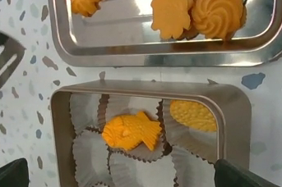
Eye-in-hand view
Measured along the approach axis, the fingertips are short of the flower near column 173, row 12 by 16.1cm.
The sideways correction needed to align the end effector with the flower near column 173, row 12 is 4.1cm right.
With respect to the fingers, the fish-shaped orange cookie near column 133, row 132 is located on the right.
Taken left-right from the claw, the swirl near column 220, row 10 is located 7.4cm right.
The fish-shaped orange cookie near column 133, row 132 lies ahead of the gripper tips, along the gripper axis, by 11.5cm.
